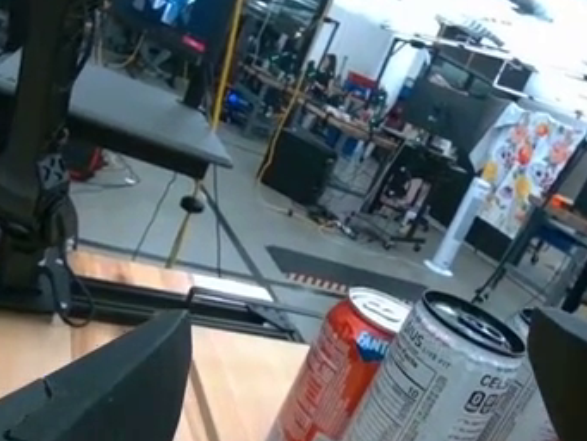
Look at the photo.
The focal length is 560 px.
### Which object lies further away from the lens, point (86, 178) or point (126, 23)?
Comparing point (126, 23) and point (86, 178), the more distant object is point (86, 178).

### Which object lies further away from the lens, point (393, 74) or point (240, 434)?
Comparing point (240, 434) and point (393, 74), the more distant object is point (393, 74).

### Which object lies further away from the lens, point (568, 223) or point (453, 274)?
Comparing point (453, 274) and point (568, 223), the more distant object is point (453, 274).

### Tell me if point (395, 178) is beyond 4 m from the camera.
yes

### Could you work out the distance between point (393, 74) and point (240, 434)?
Going straight from point (393, 74) to point (240, 434) covers 5.26 m.

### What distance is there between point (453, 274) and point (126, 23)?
In the real scene, point (453, 274) and point (126, 23) are separated by 3.87 m, point to point.

